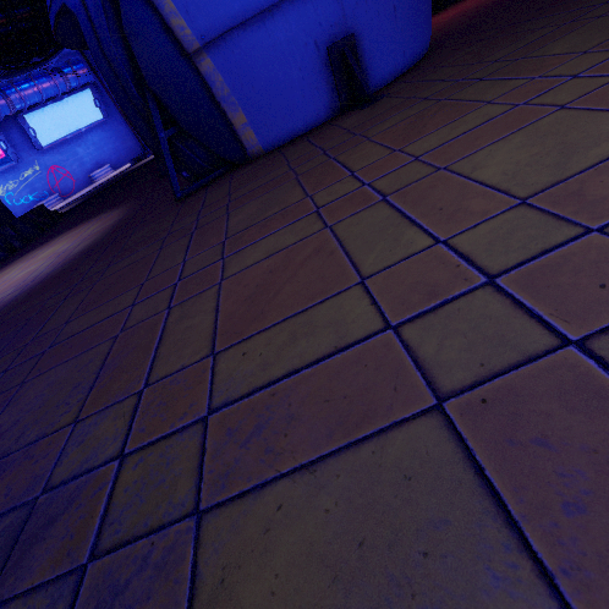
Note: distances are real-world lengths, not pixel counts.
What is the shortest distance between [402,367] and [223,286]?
1.67 meters

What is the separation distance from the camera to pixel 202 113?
588 cm

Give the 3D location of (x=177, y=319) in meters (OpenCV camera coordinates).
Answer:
(-0.87, 0.10, 2.68)

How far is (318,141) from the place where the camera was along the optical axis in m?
5.29

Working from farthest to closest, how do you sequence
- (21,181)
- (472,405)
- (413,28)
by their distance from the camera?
1. (21,181)
2. (413,28)
3. (472,405)

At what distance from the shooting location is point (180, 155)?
664cm

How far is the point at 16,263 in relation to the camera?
1019 cm

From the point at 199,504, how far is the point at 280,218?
8.19ft

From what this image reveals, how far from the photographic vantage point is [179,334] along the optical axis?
2493mm

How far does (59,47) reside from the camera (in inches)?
822

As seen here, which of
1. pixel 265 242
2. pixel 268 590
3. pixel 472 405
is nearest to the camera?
pixel 268 590

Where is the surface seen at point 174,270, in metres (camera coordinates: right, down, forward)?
(-1.21, -0.32, 3.58)

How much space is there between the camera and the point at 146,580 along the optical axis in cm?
125

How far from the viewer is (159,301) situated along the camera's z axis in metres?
3.12

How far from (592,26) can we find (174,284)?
15.7 feet

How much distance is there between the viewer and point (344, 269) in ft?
7.22

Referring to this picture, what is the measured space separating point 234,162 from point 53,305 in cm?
363

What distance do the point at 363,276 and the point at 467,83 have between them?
3.44 meters

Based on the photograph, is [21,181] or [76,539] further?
[21,181]

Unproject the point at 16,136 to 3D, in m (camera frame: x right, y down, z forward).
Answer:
(-24.45, -14.33, 31.95)

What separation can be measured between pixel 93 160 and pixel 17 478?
138 feet

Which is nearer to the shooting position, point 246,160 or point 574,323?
point 574,323

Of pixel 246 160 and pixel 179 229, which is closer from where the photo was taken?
pixel 179 229
